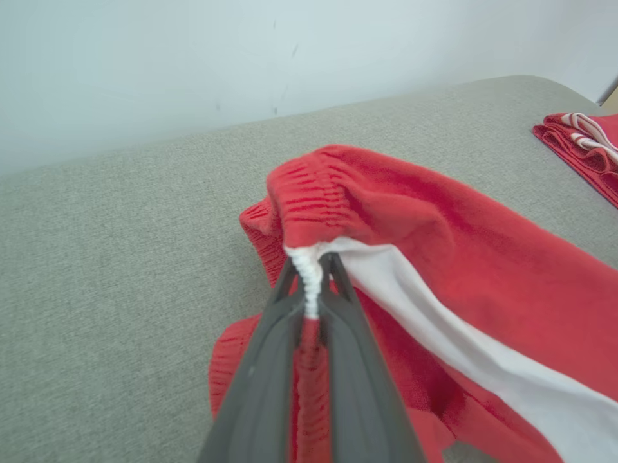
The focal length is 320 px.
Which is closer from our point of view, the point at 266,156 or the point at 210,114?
the point at 266,156

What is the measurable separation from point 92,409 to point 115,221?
116 millimetres

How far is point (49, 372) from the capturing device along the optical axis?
147 mm

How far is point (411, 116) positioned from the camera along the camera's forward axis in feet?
1.143

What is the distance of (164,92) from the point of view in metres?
0.391

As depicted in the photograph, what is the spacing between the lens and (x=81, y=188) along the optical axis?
230 mm

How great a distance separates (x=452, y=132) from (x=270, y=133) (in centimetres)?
19.3

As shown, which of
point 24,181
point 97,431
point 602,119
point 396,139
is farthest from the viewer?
point 602,119

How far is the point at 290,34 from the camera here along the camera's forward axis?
0.414 m

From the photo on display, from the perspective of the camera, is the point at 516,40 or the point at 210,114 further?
the point at 516,40

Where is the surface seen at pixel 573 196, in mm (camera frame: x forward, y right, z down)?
(285, 244, -32)

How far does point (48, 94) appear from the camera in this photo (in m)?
0.329

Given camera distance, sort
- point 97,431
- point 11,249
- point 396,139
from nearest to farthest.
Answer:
point 97,431 < point 11,249 < point 396,139

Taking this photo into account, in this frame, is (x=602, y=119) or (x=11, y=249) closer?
(x=11, y=249)

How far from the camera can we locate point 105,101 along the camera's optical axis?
36.5cm

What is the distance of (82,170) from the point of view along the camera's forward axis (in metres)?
0.249

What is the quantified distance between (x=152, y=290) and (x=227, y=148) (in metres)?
0.150

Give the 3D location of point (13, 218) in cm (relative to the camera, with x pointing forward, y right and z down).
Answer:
(20.6, -20.2, -0.9)

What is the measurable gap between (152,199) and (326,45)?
1.196 ft

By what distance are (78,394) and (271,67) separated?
43.0cm

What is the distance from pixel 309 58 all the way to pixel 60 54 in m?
0.307

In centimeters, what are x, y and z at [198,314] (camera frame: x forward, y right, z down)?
(17.2, -6.1, 4.6)

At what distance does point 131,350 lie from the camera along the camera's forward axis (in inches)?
6.20
